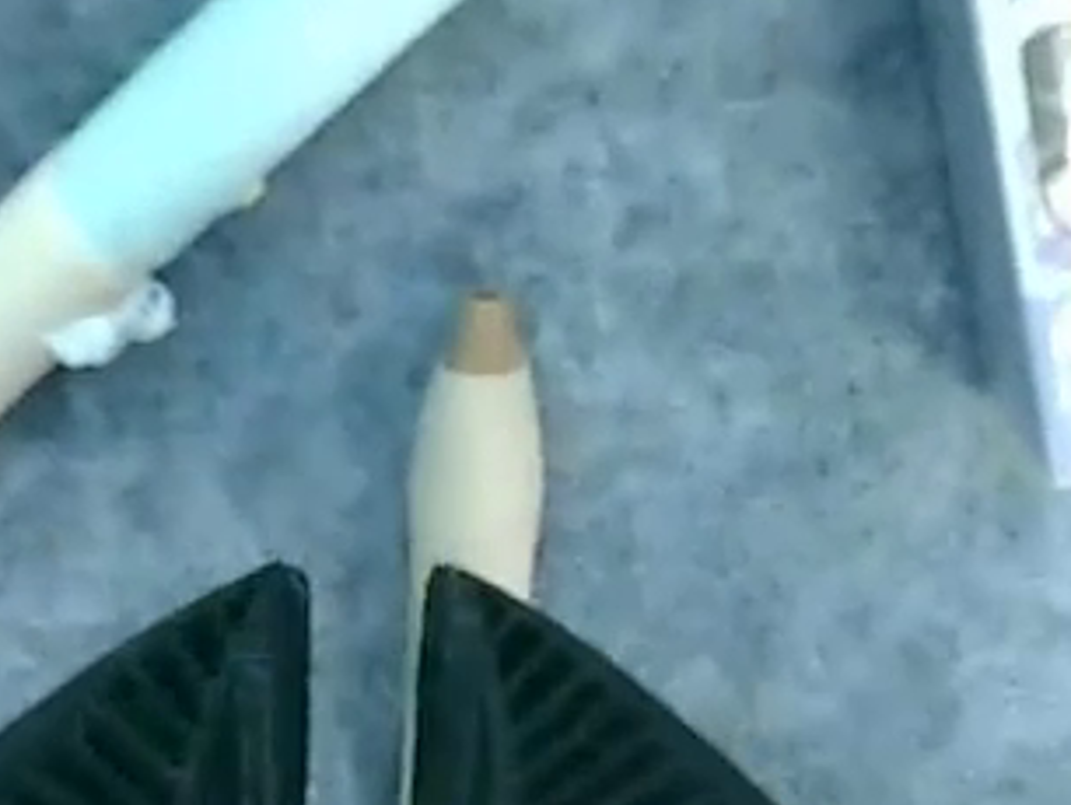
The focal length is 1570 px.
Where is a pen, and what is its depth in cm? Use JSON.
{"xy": [218, 110], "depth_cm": 11.5}
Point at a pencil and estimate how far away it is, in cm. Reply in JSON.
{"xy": [484, 442], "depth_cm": 13.0}
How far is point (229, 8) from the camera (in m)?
0.11
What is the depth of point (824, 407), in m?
0.13
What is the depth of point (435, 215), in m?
0.13
